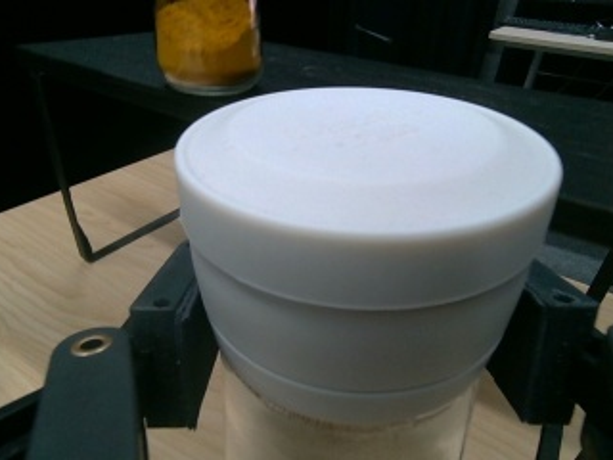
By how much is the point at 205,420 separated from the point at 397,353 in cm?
22.9

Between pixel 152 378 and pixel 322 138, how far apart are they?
0.159 ft

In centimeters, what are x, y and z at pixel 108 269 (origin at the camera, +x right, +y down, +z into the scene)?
(-17.5, 3.5, 36.5)

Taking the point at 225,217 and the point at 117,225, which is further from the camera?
the point at 117,225

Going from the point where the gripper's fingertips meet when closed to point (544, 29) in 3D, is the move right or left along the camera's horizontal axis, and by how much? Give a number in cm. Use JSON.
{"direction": "right", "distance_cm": 92.4}

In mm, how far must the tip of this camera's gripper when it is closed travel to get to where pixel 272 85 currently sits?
152

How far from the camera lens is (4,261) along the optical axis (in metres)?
0.363

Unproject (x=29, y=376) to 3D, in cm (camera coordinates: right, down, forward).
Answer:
(-18.1, 9.6, 26.9)

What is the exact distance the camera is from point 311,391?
0.204ft

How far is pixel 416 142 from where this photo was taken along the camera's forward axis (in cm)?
6.6

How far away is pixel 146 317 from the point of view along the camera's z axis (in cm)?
6.7

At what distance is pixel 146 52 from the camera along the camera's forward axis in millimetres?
289

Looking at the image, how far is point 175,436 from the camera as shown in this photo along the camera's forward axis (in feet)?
0.790

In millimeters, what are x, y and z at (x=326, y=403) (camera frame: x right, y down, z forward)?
(3, 26, 63)

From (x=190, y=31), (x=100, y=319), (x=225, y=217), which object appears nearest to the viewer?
(x=225, y=217)

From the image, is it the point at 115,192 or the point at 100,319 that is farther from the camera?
the point at 115,192

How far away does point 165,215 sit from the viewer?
444mm

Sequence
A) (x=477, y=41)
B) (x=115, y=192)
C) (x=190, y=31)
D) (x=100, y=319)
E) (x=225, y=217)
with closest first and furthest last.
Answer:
(x=225, y=217) → (x=190, y=31) → (x=100, y=319) → (x=115, y=192) → (x=477, y=41)

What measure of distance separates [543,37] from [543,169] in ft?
5.800

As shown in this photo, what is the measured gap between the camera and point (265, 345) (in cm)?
6.1

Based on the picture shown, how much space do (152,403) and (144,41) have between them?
32.5 cm

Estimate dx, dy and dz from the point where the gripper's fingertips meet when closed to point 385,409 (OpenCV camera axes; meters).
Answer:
(0.004, 0.021, -0.049)

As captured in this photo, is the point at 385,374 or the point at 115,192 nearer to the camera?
the point at 385,374

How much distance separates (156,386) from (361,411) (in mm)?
34

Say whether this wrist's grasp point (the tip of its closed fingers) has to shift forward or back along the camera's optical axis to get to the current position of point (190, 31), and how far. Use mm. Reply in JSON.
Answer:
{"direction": "forward", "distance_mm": 84}

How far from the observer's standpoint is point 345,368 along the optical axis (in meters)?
0.059

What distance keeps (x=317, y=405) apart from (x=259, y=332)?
0.015 m
